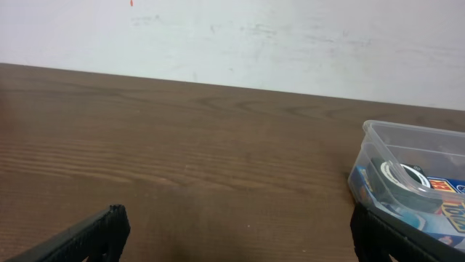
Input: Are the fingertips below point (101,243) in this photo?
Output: no
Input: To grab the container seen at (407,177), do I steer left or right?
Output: right
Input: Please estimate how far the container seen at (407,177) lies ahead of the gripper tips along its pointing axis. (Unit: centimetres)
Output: 12.4 centimetres
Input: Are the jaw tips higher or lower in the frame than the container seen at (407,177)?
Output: lower
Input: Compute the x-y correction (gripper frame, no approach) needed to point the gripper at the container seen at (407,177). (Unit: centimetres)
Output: right by 17.8 centimetres, down by 7.5 centimetres
